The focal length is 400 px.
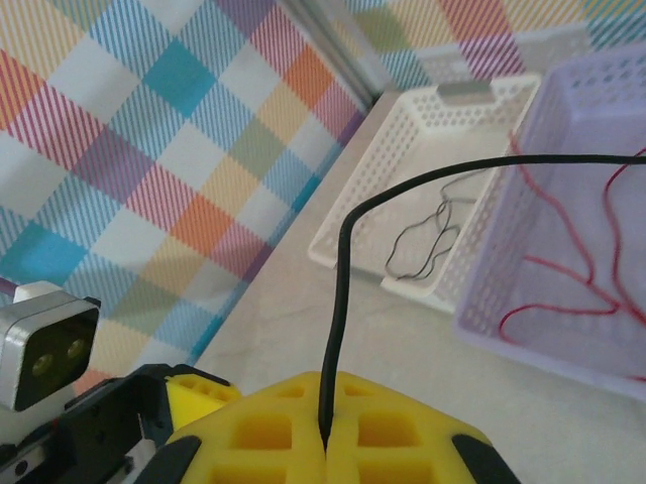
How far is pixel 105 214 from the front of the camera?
0.617 m

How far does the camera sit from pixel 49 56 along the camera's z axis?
53.0 cm

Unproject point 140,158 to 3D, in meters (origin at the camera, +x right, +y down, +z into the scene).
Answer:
(-0.281, -0.134, 0.626)

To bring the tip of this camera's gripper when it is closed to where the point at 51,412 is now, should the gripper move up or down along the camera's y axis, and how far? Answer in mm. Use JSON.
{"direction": "down", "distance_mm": 56}

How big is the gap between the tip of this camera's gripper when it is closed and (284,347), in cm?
51.9

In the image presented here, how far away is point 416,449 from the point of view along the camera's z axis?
6.0 cm

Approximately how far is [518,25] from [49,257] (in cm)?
73.0

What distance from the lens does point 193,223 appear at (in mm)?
704

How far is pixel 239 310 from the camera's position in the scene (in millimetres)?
715

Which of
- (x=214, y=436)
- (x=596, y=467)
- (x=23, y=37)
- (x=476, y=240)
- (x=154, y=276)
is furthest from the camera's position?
(x=154, y=276)

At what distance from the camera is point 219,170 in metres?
0.707

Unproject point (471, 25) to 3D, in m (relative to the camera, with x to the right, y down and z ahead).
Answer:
(0.214, -0.303, 0.547)

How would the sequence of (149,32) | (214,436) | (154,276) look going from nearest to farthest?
(214,436)
(149,32)
(154,276)

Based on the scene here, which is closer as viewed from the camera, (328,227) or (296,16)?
(328,227)

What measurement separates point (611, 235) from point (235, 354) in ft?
1.773

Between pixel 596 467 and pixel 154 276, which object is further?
pixel 154 276

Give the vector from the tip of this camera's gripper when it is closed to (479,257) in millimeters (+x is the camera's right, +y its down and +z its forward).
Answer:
(151, -22, 280)

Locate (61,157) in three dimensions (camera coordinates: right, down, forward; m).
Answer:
(-0.370, -0.123, 0.565)

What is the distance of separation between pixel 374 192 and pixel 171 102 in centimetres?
35.5

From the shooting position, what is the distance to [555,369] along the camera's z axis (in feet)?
0.949

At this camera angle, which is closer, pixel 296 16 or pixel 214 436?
pixel 214 436

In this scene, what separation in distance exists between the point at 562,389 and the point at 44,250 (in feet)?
2.218

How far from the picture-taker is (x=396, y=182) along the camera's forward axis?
24.21 inches

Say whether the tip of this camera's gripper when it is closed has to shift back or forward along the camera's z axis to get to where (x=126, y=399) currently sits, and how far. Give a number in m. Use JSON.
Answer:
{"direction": "forward", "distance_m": 0.140}

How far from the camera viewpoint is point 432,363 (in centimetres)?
43.7

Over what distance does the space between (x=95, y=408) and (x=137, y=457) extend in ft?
0.169

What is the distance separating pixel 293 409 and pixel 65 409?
0.204 metres
